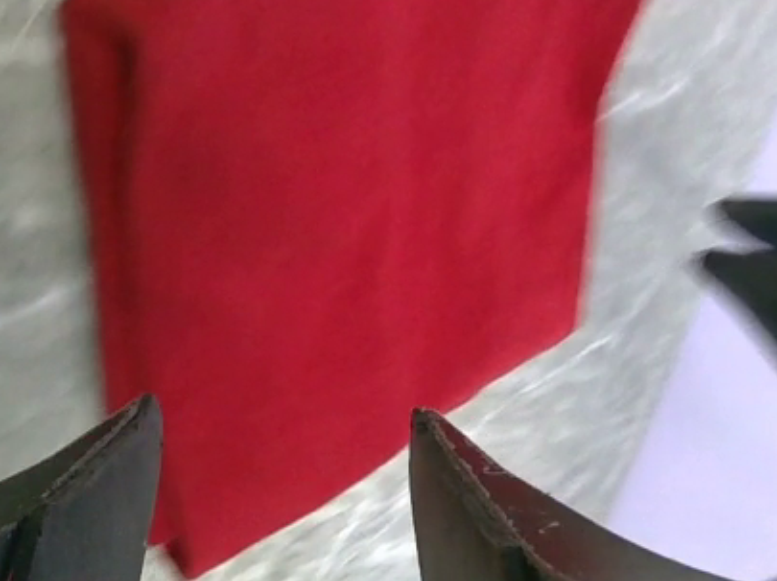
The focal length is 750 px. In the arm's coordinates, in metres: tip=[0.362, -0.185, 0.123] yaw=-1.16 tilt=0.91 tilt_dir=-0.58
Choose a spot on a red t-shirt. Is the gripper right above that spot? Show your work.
Red t-shirt: pixel (336, 116)
Spot straight below the gripper: (18, 280)
Error right in the image ~ 0.109 m
Error up in the image ~ 0.038 m
Image right, in the arm's axes = (cos(yaw), sin(yaw)) = (cos(-1.16), sin(-1.16)) = (0.399, -0.917)
Image up, in the arm's axes = (-sin(yaw), cos(yaw)) = (0.917, 0.399)
Move = error right * image right + error up * image up = 0.109 * (0.399, -0.917) + 0.038 * (0.917, 0.399) = (0.078, -0.085) m
Goal = tip + move = (0.362, -0.185) + (0.078, -0.085) = (0.440, -0.270) m
Length of the move = sqrt(0.078**2 + (-0.085)**2) = 0.115 m
Lined up (within 0.02 m)? 0.115 >= 0.02, so no
